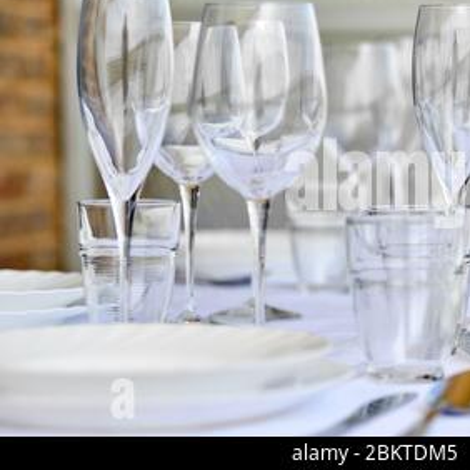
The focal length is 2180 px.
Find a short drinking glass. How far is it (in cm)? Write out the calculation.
Pixel: (407, 287)
Edge pixels: (407, 209), (407, 380)
Size in the image = 380 - 209 = 171 px
Actual size ≈ 9.5 cm
Distance from the camera = focal length × actual size / size in the image = 2180 × 9.5 / 171 = 121.1 cm
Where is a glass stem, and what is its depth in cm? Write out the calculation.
Pixel: (190, 237)
Edge pixels: (189, 185), (190, 314)
Size in the image = √((190 - 189)² + (314 - 185)²) = 129 px
Actual size ≈ 9.1 cm
Distance from the camera = focal length × actual size / size in the image = 2180 × 9.1 / 129 = 153.8 cm
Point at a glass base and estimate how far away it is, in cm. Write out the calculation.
Pixel: (250, 315)
Edge pixels: (209, 319), (299, 314)
Size in the image = √((299 - 209)² + (319 - 314)²) = 90 px
Actual size ≈ 6.4 cm
Distance from the camera = focal length × actual size / size in the image = 2180 × 6.4 / 90 = 155.0 cm
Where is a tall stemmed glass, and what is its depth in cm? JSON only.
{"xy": [125, 94], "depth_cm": 131.2}
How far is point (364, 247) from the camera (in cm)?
120.4
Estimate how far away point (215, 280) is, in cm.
184.1
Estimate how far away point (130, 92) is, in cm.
131.3
